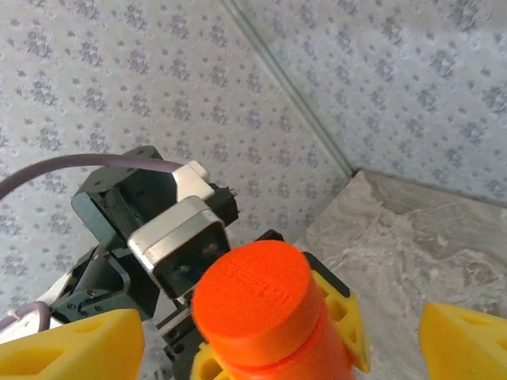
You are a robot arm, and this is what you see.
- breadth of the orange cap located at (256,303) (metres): 0.05
